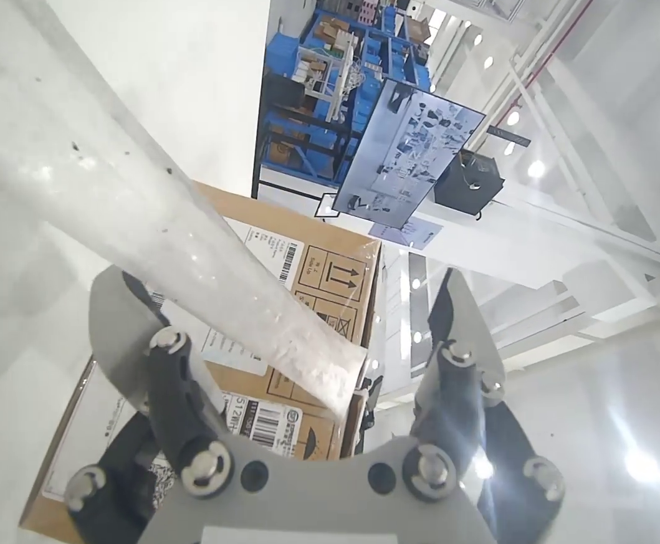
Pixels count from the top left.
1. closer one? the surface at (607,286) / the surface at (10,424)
the surface at (10,424)
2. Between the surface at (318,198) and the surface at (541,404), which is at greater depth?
the surface at (541,404)
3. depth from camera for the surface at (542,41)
3.97 meters
